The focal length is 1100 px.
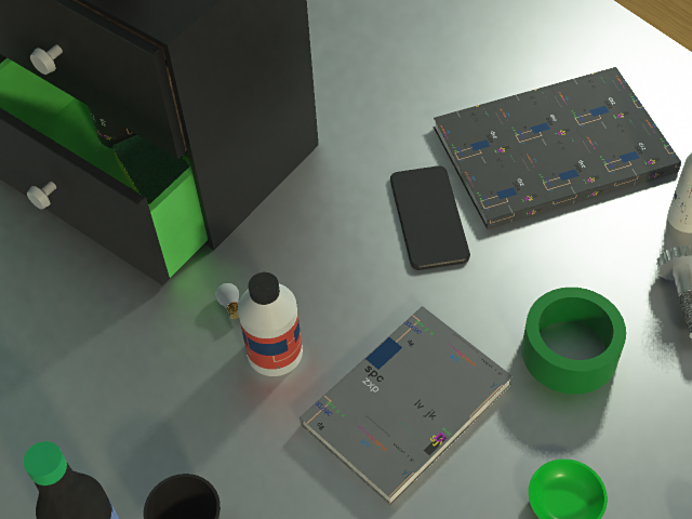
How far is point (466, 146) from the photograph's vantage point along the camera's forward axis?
131.1 centimetres

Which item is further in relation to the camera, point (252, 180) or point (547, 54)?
point (547, 54)

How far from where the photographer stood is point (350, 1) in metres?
1.492

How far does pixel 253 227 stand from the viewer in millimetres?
1274

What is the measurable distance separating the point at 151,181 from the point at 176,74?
0.258 m

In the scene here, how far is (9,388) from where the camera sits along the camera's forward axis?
45.70 inches

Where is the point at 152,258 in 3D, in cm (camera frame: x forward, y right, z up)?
(118.1, -20.8, 0.1)

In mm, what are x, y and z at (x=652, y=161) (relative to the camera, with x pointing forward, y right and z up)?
(1288, 360, 115)

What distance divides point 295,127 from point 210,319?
248 millimetres

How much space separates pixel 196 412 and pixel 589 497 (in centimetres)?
40.5

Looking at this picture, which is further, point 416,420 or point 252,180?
point 252,180

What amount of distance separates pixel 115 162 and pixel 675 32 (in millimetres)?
1714

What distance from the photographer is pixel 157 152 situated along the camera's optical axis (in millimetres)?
1290

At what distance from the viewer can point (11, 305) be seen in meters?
1.222

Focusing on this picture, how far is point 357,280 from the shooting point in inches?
48.25

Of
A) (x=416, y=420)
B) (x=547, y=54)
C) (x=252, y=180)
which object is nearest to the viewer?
(x=416, y=420)

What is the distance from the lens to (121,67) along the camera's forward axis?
105.8 cm

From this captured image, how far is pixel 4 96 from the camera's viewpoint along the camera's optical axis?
1287 mm

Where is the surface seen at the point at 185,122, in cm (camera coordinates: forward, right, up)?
(108.1, -15.9, 13.5)

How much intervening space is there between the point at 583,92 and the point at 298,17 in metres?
0.398

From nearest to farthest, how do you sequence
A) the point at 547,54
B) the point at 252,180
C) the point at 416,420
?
the point at 416,420, the point at 252,180, the point at 547,54

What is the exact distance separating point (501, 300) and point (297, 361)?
0.769ft
